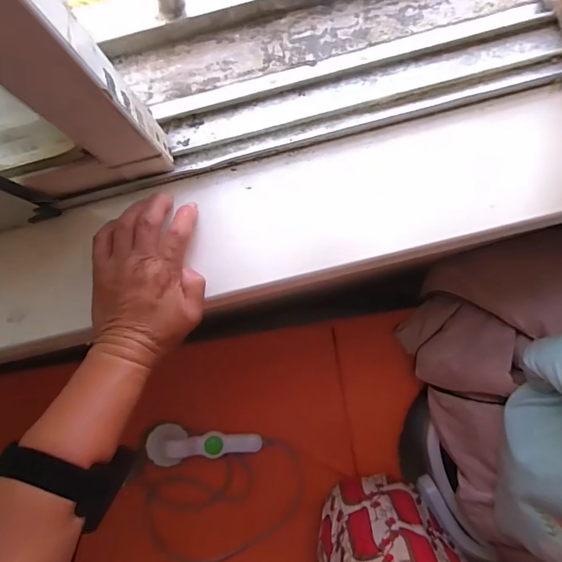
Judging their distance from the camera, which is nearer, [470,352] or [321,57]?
[321,57]

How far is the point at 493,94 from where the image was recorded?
0.39 meters

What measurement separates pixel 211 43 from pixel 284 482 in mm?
682

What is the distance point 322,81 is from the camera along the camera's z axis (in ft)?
1.31

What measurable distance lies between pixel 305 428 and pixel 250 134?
1.769 feet

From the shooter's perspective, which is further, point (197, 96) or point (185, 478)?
point (185, 478)

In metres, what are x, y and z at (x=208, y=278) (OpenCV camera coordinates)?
(-0.068, -0.001, 0.401)

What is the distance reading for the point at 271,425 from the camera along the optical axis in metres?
0.76

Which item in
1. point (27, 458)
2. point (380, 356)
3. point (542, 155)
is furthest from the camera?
point (380, 356)

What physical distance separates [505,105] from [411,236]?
0.14 metres

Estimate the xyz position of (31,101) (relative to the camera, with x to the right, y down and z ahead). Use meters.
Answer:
(-0.145, -0.104, 0.257)

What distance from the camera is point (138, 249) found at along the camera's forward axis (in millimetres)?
358

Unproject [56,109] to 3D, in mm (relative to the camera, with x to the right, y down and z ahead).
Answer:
(-136, -103, 268)

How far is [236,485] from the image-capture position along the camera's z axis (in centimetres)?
76.2

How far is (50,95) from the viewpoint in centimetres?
25.3

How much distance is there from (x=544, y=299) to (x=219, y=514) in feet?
2.14

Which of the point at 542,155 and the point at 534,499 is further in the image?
the point at 534,499

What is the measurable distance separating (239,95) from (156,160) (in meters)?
0.10

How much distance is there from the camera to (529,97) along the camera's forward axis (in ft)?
1.25

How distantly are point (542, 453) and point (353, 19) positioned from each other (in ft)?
1.70

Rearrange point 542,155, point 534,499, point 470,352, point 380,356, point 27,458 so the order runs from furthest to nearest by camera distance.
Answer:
1. point 380,356
2. point 470,352
3. point 534,499
4. point 542,155
5. point 27,458

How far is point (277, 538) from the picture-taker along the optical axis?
75.9 cm

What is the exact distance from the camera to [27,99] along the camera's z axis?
0.25 metres
